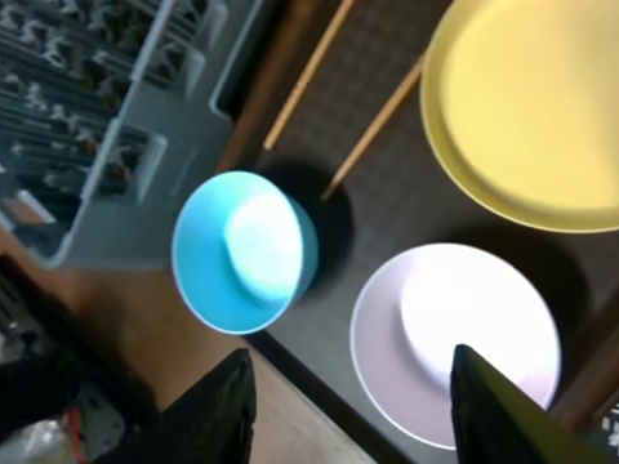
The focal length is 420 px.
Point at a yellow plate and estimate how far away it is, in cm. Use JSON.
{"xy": [589, 96], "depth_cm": 25.6}
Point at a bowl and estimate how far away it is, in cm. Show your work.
Position in the image: (243, 250)
Edges: (187, 201), (290, 303)
Size in pixels = √((290 − 187)² + (303 − 201)²) = 145 px
Physical size ≈ 11.4 cm
Distance from the camera = focal length × physical size / size in pixels = 420 × 11.4 / 145 = 33.0 cm
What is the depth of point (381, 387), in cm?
26.6
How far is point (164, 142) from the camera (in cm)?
32.8
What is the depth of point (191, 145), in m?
0.348
